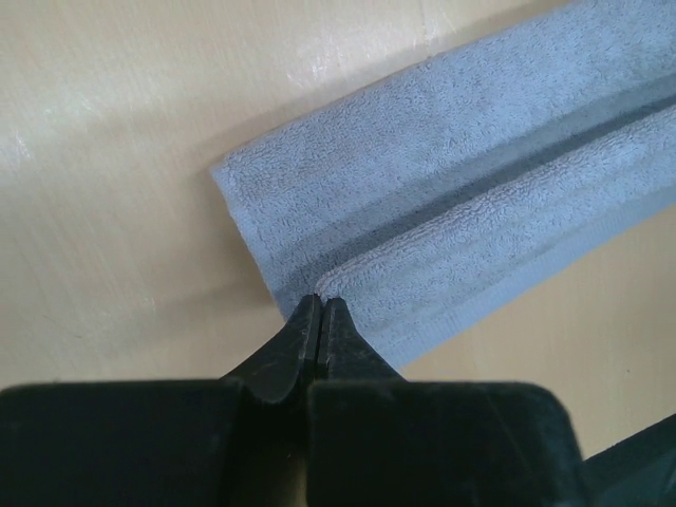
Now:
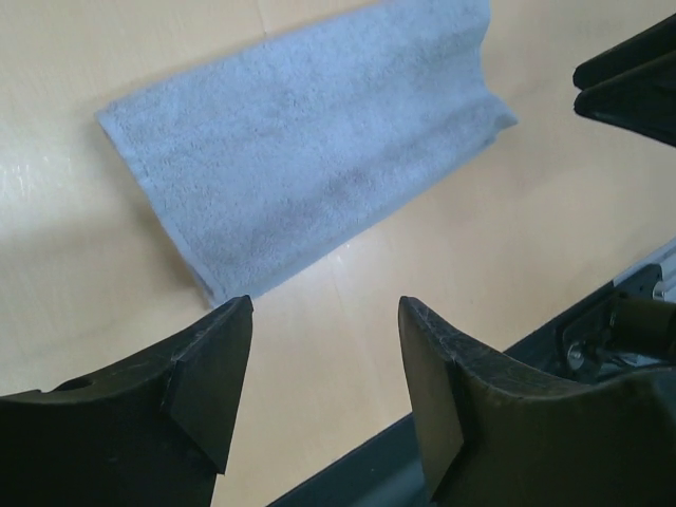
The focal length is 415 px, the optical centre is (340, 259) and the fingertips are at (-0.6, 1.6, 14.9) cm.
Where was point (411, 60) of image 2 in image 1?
[617, 77]
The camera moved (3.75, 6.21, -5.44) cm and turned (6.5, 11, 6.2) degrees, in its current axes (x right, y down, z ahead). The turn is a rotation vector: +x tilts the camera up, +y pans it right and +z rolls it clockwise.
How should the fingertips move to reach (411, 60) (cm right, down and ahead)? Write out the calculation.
In image 1: (617, 77)
Lens distortion: small
With the camera's turn undone = (617, 77) rotated by (-6.5, -11, -6.2) degrees = (490, 124)
Shift in x = 490 - 411 = 79 px
Pixels from centre = 490 - 340 = 150 px
Depth = (focal length * move right - pixels from centre * move ahead) / shift = (415 * 3.75 - 150 * (-5.44)) / 79 = (1556.25 - (-816)) / 79 = 2372.25 / 79 = 30.0 cm
Right of the camera ≈ 5.2 cm
Down from the camera ≈ -14.6 cm
From the fingertips = (right, down, depth) - fingertips = (5.2, -14.6, 30.0) - (-0.6, 1.6, 14.9) = (5.8, -16.2, 15.1) cm
Is that point where the fingertips would close? no
